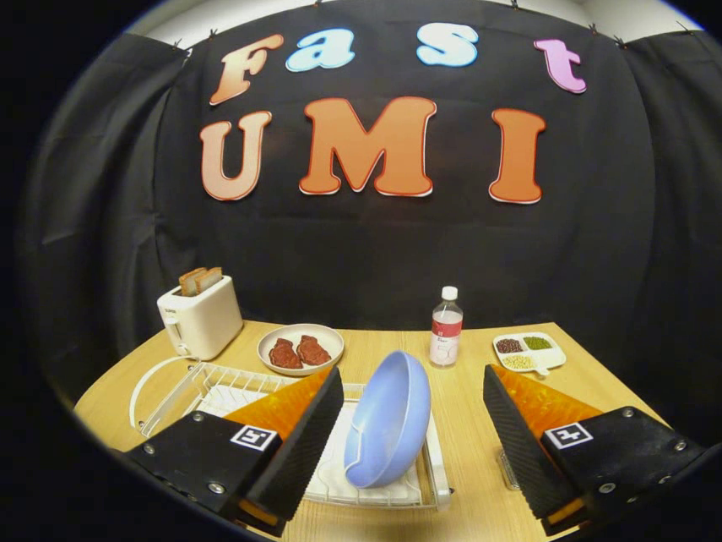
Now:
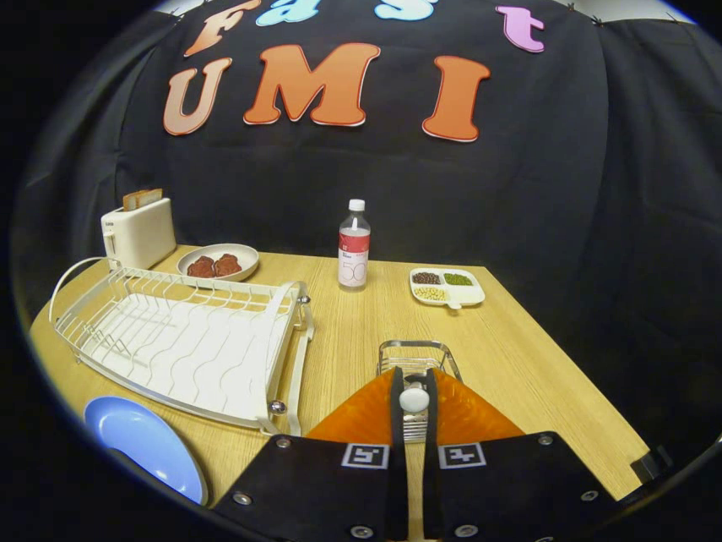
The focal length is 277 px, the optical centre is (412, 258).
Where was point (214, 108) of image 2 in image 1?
[262, 172]
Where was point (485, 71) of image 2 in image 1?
[541, 123]
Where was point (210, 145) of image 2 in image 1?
[265, 215]
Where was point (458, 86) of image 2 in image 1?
[518, 143]
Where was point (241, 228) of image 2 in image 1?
[309, 300]
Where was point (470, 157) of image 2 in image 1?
[535, 218]
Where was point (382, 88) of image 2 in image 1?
[443, 150]
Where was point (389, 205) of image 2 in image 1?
[461, 275]
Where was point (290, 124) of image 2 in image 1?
[353, 195]
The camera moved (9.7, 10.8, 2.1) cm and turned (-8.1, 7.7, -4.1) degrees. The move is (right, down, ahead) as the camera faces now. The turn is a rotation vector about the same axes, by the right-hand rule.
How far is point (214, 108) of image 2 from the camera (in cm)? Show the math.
Same point in image 1: (262, 172)
Lens distortion: too large to triangulate
Depth ~ 52.4 cm
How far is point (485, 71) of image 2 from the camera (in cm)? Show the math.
Same point in image 1: (541, 123)
Lens distortion: too large to triangulate
Depth ~ 57.4 cm
